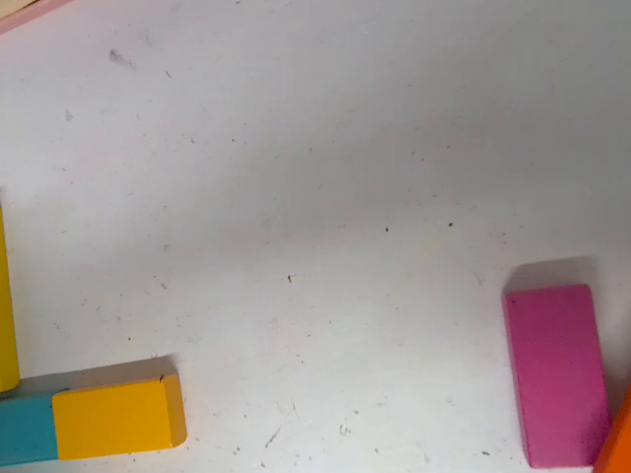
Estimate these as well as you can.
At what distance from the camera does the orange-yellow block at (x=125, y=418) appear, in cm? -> 23.5 cm
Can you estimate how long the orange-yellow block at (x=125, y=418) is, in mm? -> 62 mm
